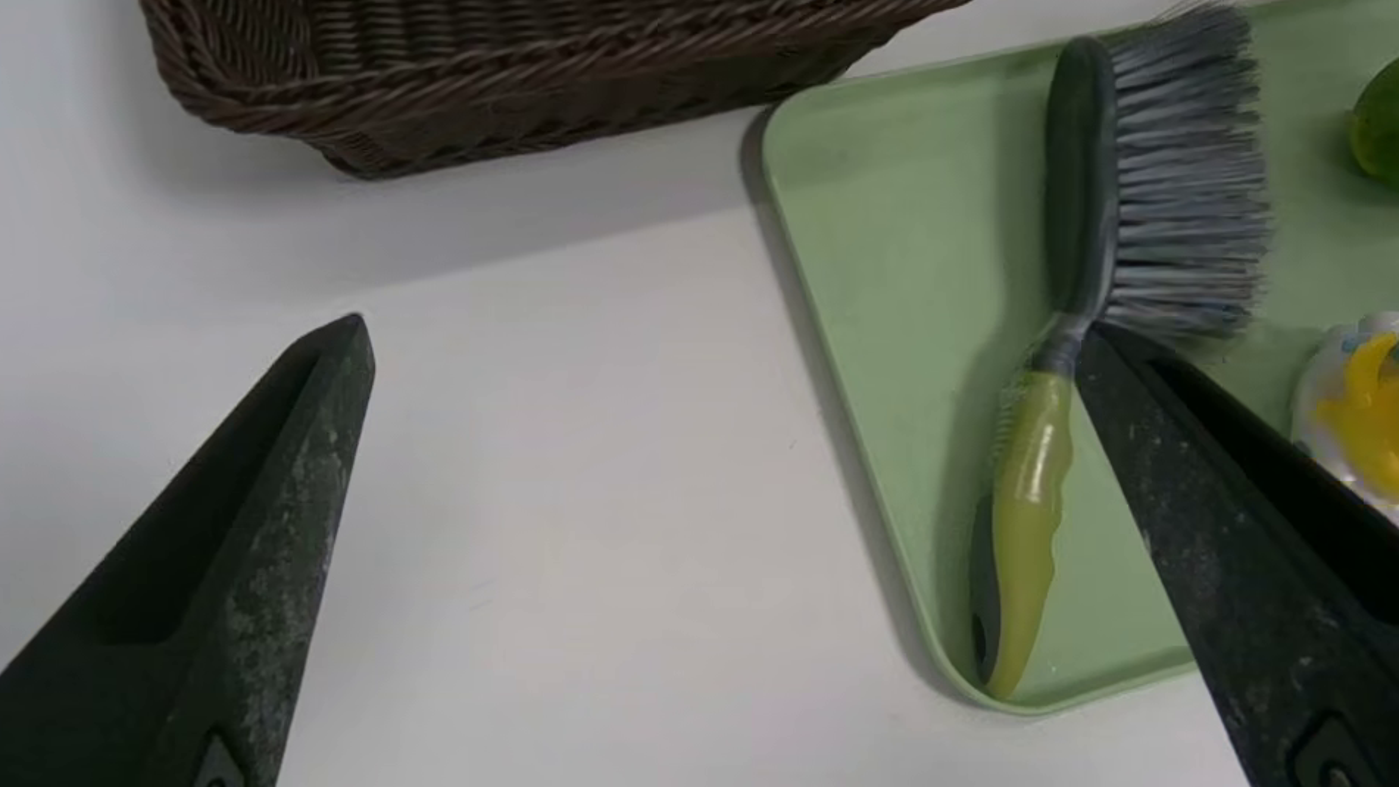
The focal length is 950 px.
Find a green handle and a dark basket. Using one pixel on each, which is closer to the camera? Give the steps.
Green handle: at (1040, 450), depth: about 34.0 cm
Dark basket: at (431, 5), depth: about 42.9 cm
Compare the depths: 34.0 < 42.9
Closer: green handle
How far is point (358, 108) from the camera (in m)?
0.299
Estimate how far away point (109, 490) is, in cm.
35.6
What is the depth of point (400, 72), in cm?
30.1
